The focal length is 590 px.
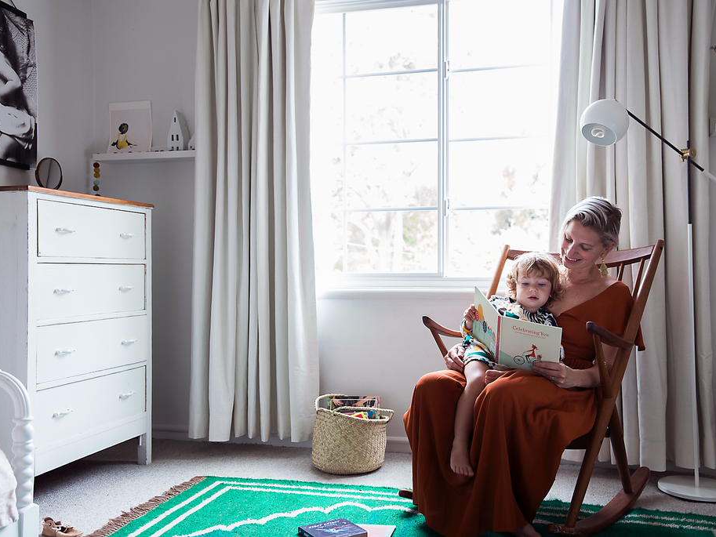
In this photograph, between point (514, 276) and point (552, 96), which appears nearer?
point (514, 276)

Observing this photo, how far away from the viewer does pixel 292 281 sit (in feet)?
8.82

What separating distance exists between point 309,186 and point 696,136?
1626 millimetres

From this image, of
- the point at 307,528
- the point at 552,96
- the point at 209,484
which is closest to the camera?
the point at 307,528

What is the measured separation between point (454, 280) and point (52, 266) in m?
1.69

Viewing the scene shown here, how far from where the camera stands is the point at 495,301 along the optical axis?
206 cm

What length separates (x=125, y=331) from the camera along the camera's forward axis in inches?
98.6

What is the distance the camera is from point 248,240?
2.77 meters

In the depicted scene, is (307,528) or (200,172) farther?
(200,172)

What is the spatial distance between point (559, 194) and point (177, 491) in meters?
1.93

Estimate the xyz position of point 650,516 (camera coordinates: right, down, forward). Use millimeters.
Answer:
(978, 829, 1965)

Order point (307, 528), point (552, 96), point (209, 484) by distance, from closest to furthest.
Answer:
1. point (307, 528)
2. point (209, 484)
3. point (552, 96)

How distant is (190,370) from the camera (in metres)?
3.03

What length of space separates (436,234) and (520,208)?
0.41m

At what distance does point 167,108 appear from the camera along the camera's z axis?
3048 mm

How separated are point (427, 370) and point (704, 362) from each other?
3.71 ft

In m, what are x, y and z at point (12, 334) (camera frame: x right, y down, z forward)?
(-1.18, 0.23, 2.02)

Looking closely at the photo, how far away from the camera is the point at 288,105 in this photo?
271 cm

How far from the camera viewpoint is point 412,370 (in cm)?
275

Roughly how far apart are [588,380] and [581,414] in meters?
0.12

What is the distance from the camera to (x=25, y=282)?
202cm

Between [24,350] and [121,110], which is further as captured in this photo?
[121,110]

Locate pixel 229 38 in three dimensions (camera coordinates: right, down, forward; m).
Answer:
(-0.60, -1.08, 2.77)
